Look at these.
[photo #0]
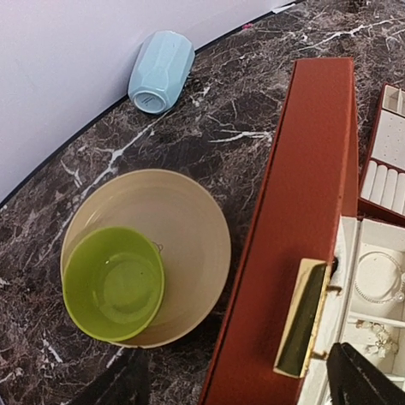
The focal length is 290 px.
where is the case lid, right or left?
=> Right.
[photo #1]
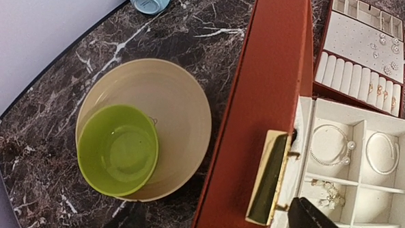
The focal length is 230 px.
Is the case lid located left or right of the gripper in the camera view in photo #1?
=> Right.
